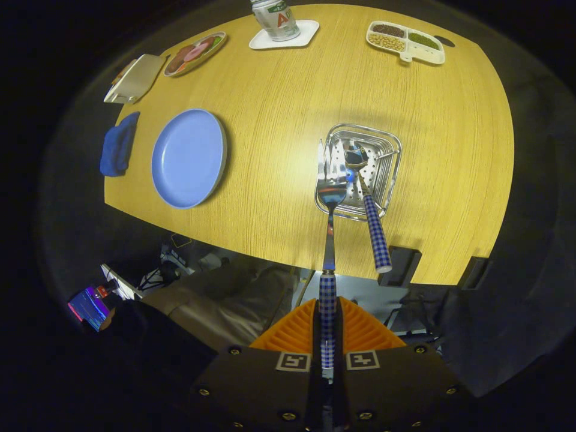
which farther the surface at (174, 238) vs the surface at (225, 143) ... The surface at (174, 238)
the surface at (170, 211) depth (from camera) ... 39.1 centimeters
measured distance the surface at (225, 143) to the surface at (174, 238) ... 108.0 centimeters
depth reading for the surface at (320, 109) ... 26.7 centimeters
